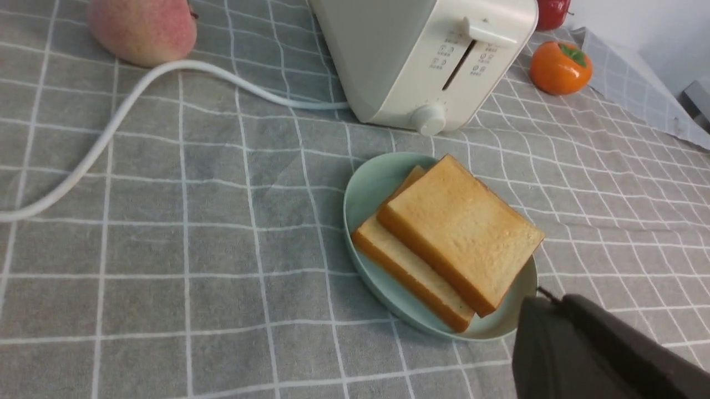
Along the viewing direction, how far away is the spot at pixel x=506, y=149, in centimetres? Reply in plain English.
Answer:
In this image, the depth of the spot at pixel x=506, y=149 is roughly 60.3 centimetres.
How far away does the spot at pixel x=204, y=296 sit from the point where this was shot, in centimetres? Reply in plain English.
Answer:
From the viewpoint of this photo, the spot at pixel x=204, y=296 is 31.0 centimetres away.
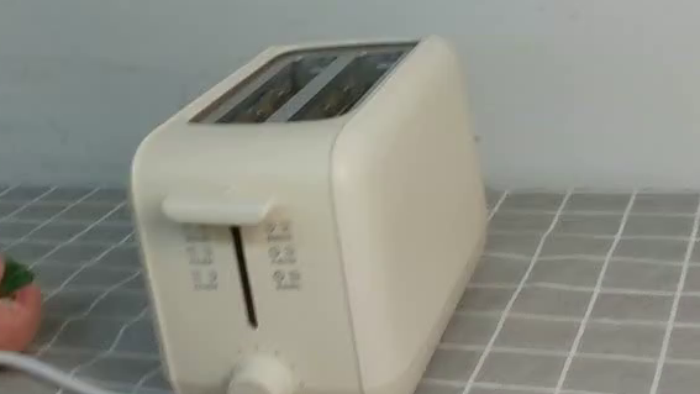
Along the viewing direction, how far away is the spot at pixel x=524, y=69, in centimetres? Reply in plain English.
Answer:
In this image, the depth of the spot at pixel x=524, y=69 is roughly 84.4 centimetres.
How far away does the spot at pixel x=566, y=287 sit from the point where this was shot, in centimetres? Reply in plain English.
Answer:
From the viewpoint of this photo, the spot at pixel x=566, y=287 is 70.7 centimetres away.
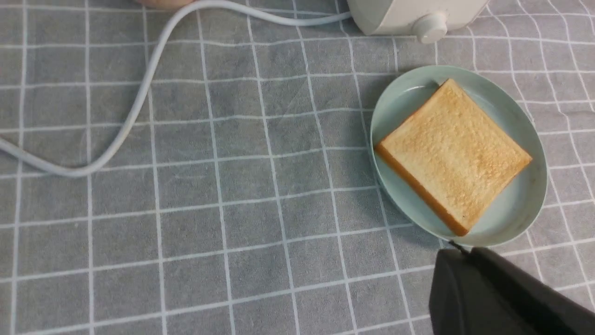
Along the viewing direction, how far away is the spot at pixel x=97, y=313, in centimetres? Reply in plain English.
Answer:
In this image, the depth of the spot at pixel x=97, y=313 is roughly 28.6 centimetres.
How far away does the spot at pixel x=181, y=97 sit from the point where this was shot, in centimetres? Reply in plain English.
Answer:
From the viewpoint of this photo, the spot at pixel x=181, y=97 is 35.7 centimetres away.
